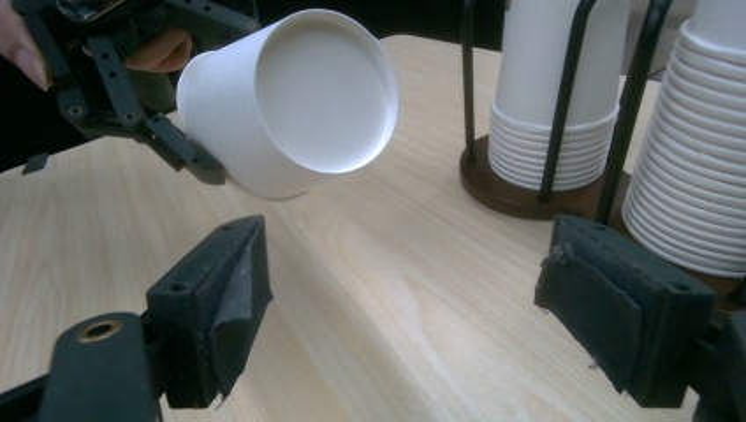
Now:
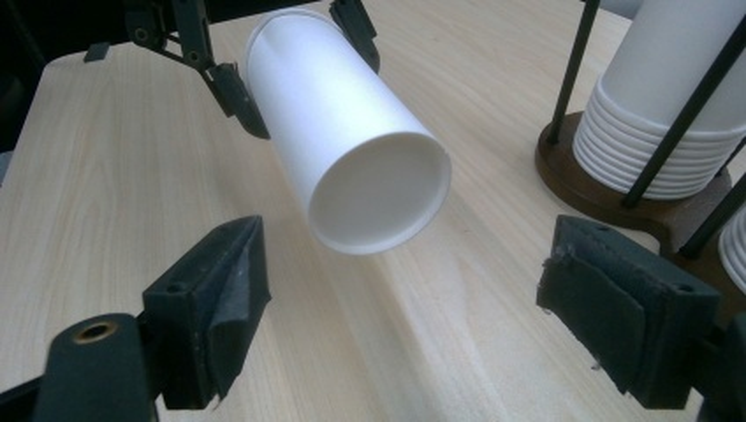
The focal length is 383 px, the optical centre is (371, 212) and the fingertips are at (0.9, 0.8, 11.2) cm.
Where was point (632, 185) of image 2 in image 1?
[541, 182]
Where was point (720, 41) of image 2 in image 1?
[562, 52]
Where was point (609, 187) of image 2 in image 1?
[524, 188]
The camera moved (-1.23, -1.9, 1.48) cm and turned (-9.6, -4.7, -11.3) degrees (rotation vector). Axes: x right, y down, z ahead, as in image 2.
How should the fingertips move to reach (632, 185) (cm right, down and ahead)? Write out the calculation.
Match in image 1: (541, 182)
Lens distortion: small
With the camera's turn undone = (541, 182) rotated by (9.6, 4.7, 11.3) degrees = (593, 153)
Parallax in x = 593 - 632 = -39 px
Pixels from centre = 593 - 371 = 222 px
Depth = (focal length * move right - pixels from centre * move ahead) / parallax = (383 * (-1.23) - 222 * 1.48) / (-39) = (-471.09 - 328.56) / (-39) = -799.65 / (-39) = 20.5 cm
Right of the camera = (x - centre x) * depth / focal length = (632 - 371) * 20.5 / 383 = 14.0 cm
Down from the camera = (y - centre y) * depth / focal length = (185 - 212) * 20.5 / 383 = -1.4 cm
From the fingertips = (right, down, depth) - fingertips = (14.0, -1.4, 20.5) - (0.9, 0.8, 11.2) = (13.1, -2.2, 9.3) cm
Would the fingertips close on that exact spot? no
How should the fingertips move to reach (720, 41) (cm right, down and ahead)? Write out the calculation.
Match in image 1: (562, 52)
Lens distortion: small
With the camera's turn undone = (562, 52) rotated by (9.6, 4.7, 11.3) degrees = (660, 11)
Parallax in x = 660 - 720 = -60 px
Pixels from centre = 660 - 371 = 289 px
Depth = (focal length * move right - pixels from centre * move ahead) / parallax = (383 * (-1.23) - 289 * 1.48) / (-60) = (-471.09 - 427.72) / (-60) = -898.81 / (-60) = 15.0 cm
Right of the camera ~ 13.8 cm
Down from the camera ~ -6.8 cm
From the fingertips = (right, down, depth) - fingertips = (13.8, -6.8, 15.0) - (0.9, 0.8, 11.2) = (12.9, -7.6, 3.8) cm
Would the fingertips close on that exact spot? no
